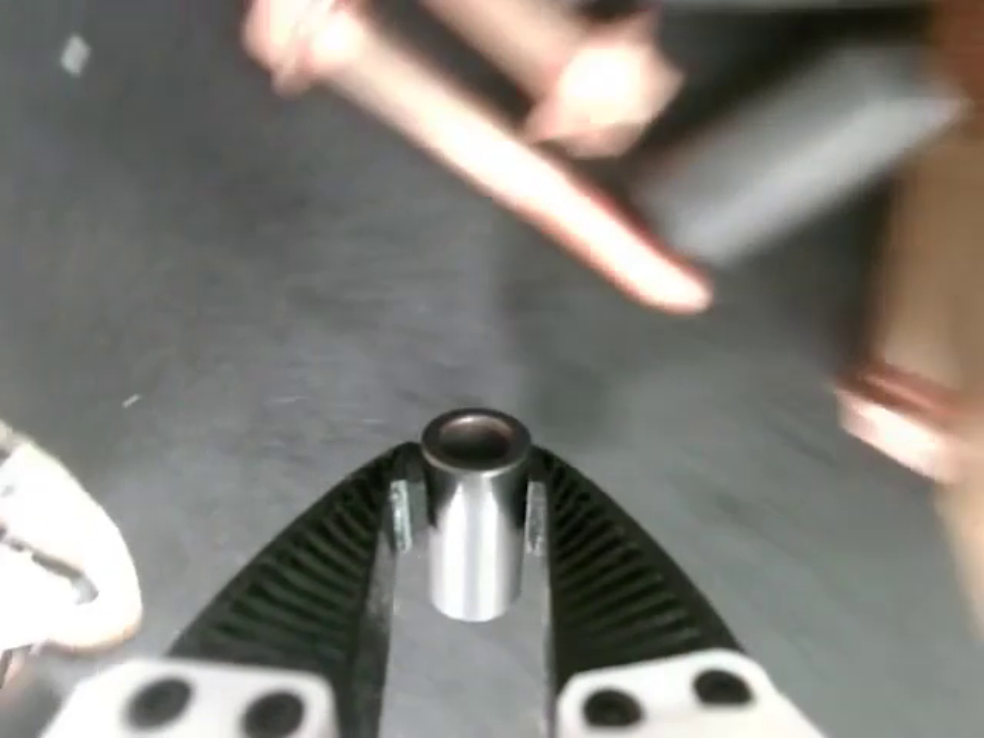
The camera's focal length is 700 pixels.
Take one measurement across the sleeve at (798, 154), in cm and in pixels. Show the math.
Physical size ~ 2.2 cm
Edges: (761, 94), (831, 208)
Size in the image = sqrt((831 - 761)**2 + (208 - 94)**2) = 134 px
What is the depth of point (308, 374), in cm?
15.7
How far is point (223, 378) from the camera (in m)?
0.16
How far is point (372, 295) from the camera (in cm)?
14.1
